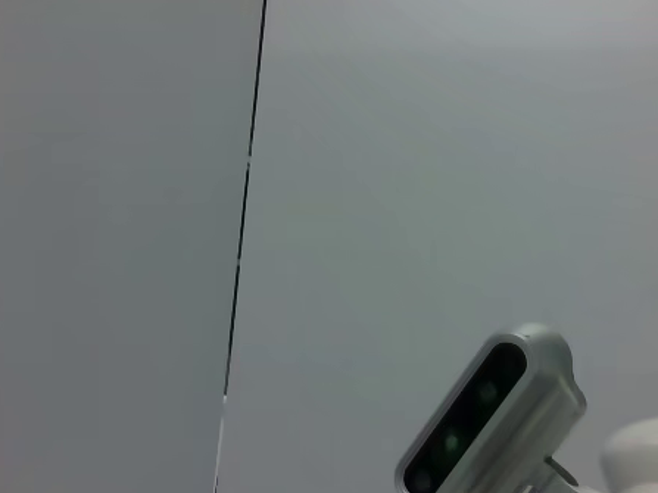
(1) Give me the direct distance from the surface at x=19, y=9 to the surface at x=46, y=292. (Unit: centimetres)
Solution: Looks like 18.0 centimeters.
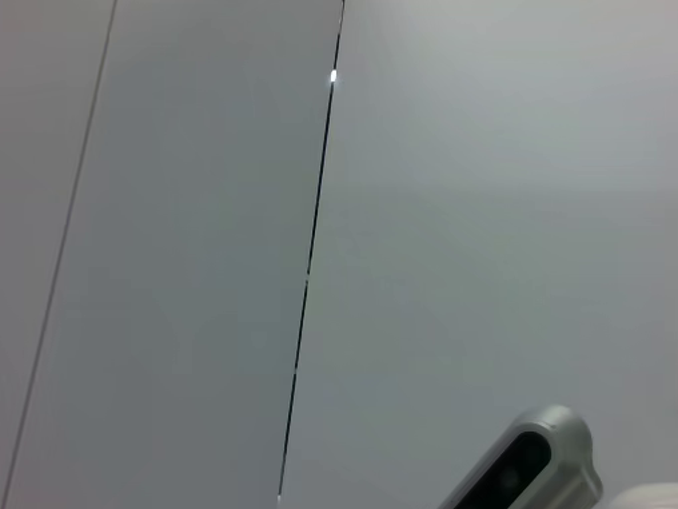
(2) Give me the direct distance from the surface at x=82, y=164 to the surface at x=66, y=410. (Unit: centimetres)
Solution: Looks like 16.6 centimeters.
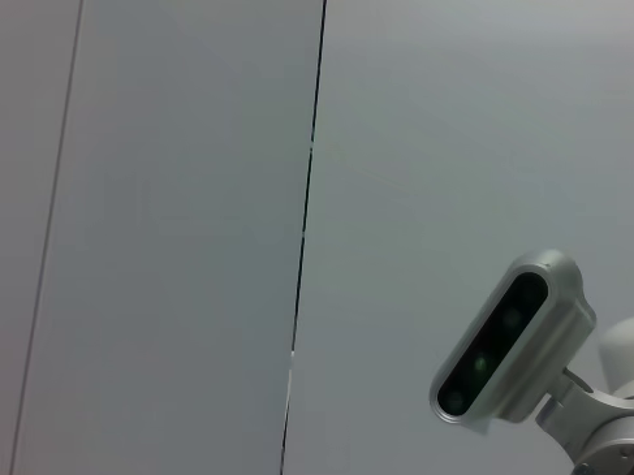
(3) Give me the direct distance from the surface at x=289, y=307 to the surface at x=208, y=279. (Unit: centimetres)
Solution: Looks like 17.4 centimeters.
